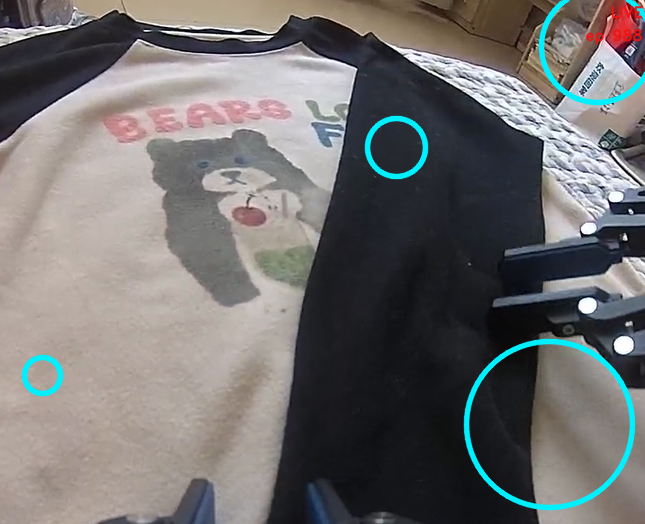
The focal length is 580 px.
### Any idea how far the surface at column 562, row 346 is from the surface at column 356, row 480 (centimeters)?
14.2

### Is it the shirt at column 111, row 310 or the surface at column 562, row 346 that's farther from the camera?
surface at column 562, row 346

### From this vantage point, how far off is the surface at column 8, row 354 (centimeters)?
16.9

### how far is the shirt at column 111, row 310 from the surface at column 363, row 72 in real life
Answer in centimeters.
28.8

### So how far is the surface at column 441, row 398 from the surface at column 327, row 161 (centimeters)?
15.7

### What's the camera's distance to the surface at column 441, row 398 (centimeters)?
20.3

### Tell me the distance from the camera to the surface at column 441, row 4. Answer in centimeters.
232.6

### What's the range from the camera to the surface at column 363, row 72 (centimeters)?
41.4

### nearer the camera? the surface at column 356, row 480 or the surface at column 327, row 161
surface at column 356, row 480

